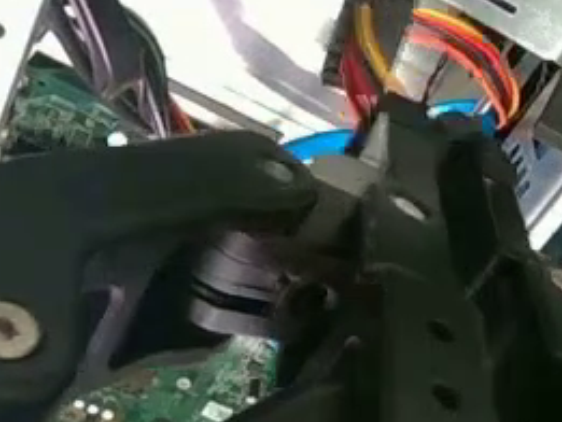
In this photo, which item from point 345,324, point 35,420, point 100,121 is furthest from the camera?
point 100,121

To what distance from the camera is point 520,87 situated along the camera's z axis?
0.753 ft

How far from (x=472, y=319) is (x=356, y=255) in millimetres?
22

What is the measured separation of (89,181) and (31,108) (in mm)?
258

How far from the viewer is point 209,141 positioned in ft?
0.36

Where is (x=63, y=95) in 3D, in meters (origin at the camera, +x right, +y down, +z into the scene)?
(-0.082, -0.044, 0.335)

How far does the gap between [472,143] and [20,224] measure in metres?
0.09

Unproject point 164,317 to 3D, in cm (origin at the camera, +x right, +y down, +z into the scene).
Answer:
(-1.4, 1.3, 10.6)

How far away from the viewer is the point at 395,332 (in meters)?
0.09

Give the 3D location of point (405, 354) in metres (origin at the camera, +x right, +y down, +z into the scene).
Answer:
(0.012, 0.014, 0.083)

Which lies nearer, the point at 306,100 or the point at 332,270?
the point at 332,270

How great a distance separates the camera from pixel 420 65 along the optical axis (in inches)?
11.42

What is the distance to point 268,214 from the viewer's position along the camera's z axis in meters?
0.11

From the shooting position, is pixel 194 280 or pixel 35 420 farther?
pixel 194 280

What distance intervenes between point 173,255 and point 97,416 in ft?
1.14

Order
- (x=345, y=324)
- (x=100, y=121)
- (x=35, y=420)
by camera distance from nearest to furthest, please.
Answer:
(x=35, y=420), (x=345, y=324), (x=100, y=121)

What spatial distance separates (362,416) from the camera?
79 mm

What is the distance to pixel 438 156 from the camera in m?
0.15

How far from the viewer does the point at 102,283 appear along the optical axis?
9.2 centimetres

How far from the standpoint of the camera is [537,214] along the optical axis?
0.20 m

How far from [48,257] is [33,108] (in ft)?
0.89

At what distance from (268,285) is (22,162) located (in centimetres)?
3.6
